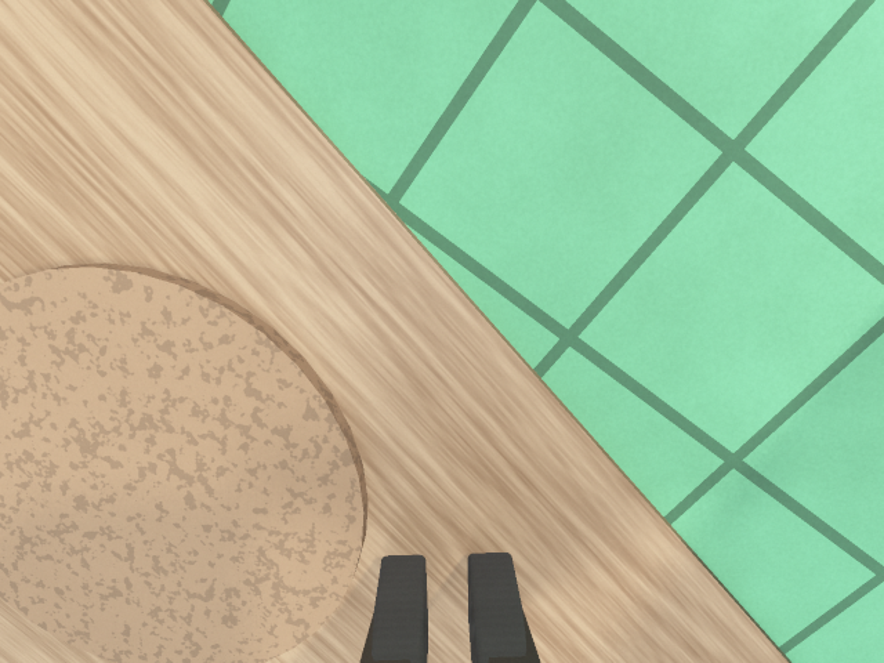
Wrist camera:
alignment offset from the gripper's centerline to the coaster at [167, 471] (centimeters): left by 5.7, up by 2.6
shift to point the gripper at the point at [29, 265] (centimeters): left by 8.1, up by 6.8
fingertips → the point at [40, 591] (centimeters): 9.4
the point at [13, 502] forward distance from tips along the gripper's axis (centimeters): 0.8
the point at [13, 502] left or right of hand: left
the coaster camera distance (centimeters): 11.3
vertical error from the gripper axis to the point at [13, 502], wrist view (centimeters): up by 1.7
